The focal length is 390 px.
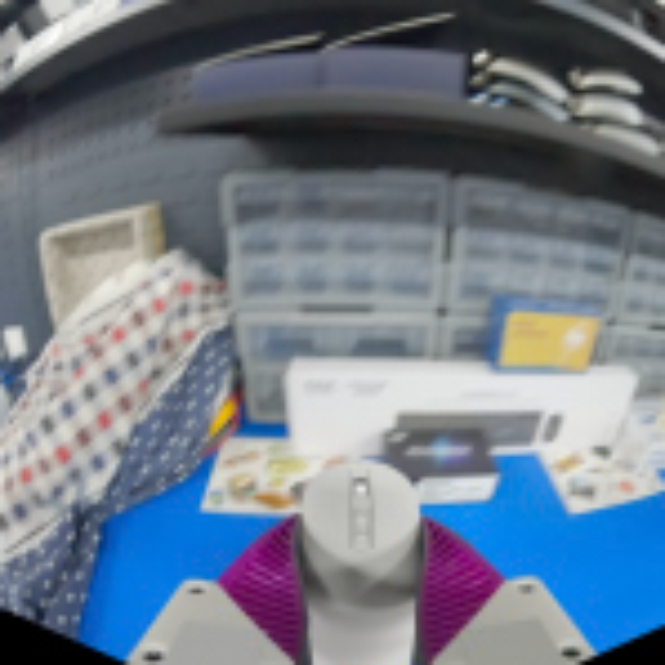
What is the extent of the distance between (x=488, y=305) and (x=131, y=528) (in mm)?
563

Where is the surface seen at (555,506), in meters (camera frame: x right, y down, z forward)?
(0.297, 0.227, 0.420)

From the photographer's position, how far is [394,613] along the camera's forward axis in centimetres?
11.5

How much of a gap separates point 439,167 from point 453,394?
363 mm

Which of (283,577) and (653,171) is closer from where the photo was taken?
(283,577)

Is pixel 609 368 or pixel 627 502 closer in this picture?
pixel 627 502

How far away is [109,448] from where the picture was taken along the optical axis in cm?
41.3

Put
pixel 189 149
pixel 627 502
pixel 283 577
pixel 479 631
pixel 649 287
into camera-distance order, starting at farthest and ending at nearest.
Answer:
pixel 189 149 > pixel 649 287 > pixel 627 502 > pixel 283 577 > pixel 479 631

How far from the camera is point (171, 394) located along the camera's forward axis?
19.03 inches

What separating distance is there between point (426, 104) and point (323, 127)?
0.701 ft

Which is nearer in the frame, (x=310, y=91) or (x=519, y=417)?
(x=310, y=91)

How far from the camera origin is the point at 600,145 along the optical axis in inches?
11.05

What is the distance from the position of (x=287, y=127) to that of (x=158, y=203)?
0.31 meters

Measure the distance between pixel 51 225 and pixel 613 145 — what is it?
3.132ft

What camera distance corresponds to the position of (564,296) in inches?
19.45

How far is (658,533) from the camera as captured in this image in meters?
0.33

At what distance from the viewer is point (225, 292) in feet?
2.00

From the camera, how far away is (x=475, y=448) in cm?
47.3

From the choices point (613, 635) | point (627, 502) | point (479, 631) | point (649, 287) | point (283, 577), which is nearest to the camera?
point (479, 631)

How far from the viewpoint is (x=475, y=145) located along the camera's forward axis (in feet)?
1.83

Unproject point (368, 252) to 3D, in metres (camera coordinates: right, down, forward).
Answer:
(0.045, -0.104, 0.495)

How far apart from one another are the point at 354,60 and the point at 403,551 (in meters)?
0.42

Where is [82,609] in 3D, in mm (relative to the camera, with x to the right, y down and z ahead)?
(-288, 294, 275)
